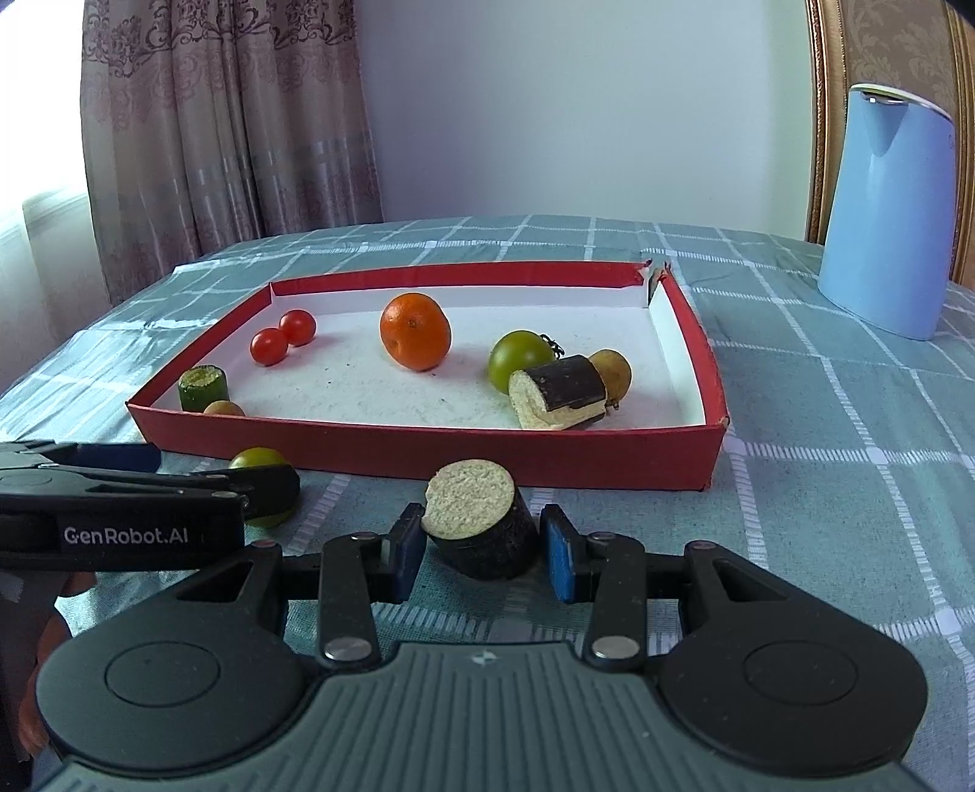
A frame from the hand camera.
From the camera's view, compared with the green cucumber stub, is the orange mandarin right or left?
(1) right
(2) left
(1)
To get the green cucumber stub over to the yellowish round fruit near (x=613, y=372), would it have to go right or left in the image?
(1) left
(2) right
(2)
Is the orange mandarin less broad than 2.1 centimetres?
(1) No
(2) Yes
(1)
